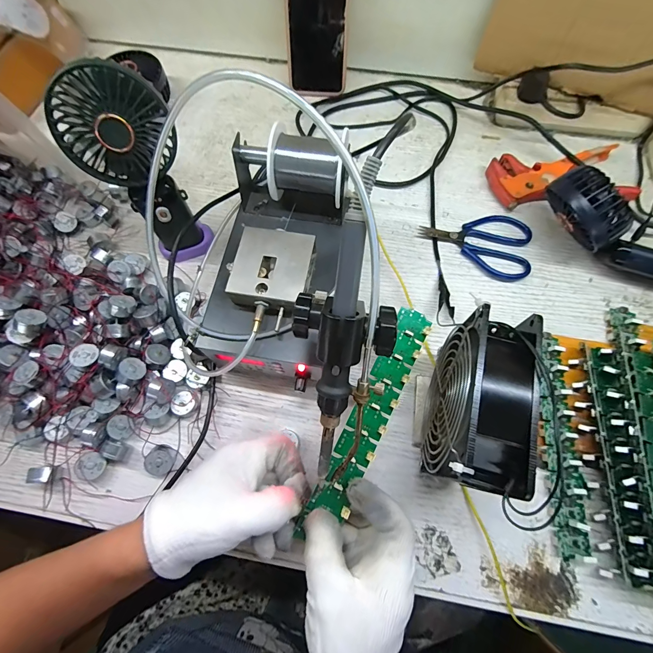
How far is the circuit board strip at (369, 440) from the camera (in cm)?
26.7
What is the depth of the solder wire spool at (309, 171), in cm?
29.4
